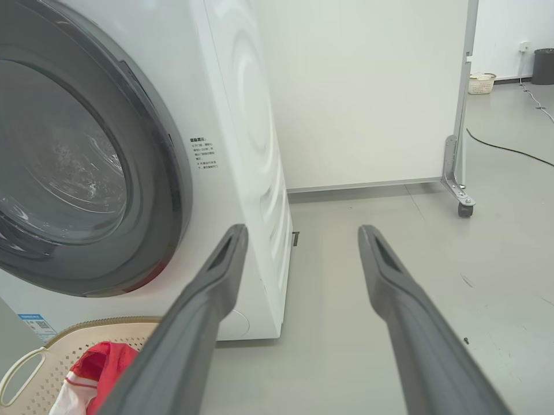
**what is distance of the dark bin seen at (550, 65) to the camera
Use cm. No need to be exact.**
218

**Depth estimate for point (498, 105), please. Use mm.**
1945

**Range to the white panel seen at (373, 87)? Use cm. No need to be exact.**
85

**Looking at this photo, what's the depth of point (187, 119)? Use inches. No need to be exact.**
15

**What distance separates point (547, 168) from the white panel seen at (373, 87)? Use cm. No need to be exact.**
82

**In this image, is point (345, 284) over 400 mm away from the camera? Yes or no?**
yes

